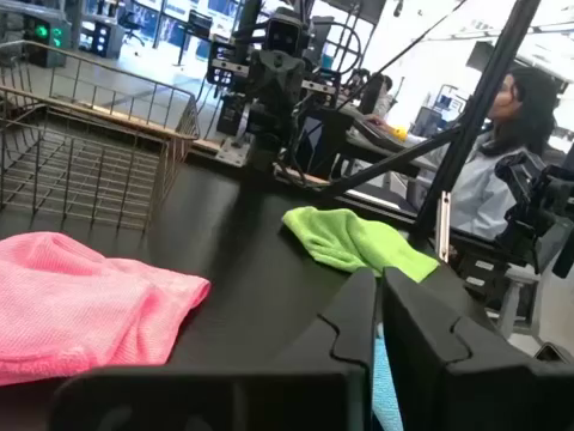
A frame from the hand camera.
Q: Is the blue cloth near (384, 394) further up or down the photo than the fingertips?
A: down
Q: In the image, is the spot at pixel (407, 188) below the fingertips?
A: no
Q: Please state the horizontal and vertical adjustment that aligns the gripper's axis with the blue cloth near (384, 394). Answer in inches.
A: right by 0.8 and down by 6.4
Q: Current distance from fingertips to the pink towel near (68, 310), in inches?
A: 11.0
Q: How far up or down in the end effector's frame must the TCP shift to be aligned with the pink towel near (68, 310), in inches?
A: down by 4.1
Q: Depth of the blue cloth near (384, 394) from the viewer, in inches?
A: 11.2
